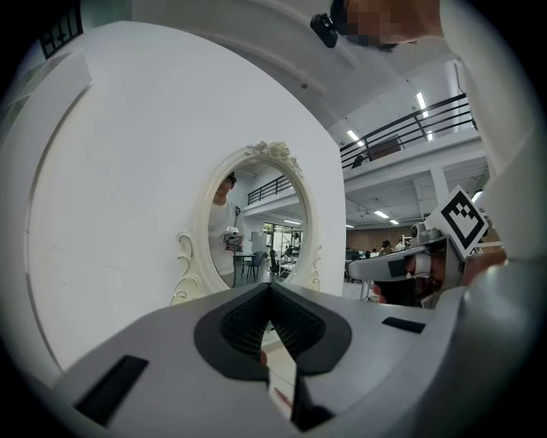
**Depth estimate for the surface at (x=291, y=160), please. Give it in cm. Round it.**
It's about 57 cm away.

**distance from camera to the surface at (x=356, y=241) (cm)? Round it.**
The camera is 550 cm from the surface at (x=356, y=241).

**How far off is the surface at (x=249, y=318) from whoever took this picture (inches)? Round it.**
Its depth is about 3 in.

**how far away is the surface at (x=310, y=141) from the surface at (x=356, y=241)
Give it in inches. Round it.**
Best guess: 251 in.

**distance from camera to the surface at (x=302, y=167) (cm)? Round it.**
About 65 cm.

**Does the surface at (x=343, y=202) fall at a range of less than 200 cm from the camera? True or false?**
True

